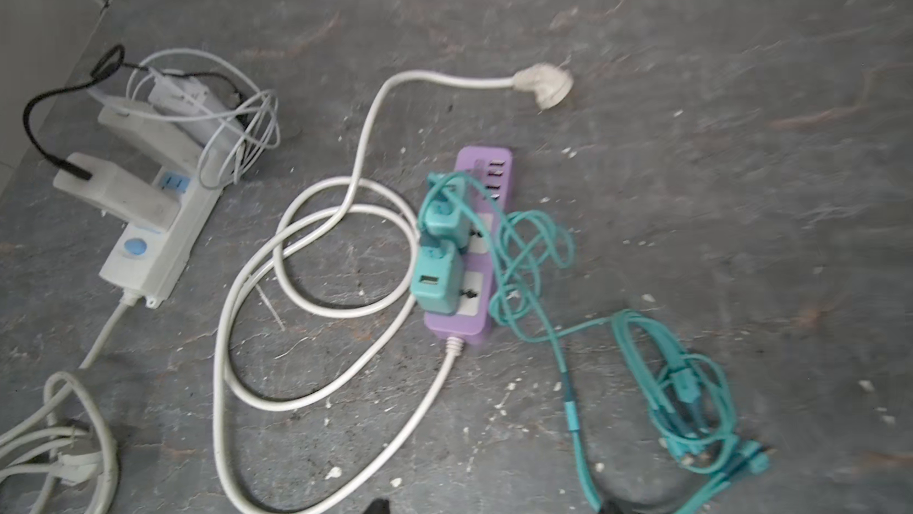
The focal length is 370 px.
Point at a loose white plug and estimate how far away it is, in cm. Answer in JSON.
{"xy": [543, 86], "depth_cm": 33.9}
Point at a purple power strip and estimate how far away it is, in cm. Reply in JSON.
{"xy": [474, 157], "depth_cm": 32.7}
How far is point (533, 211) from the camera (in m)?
0.311
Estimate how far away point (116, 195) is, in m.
0.301
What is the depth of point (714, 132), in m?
0.342
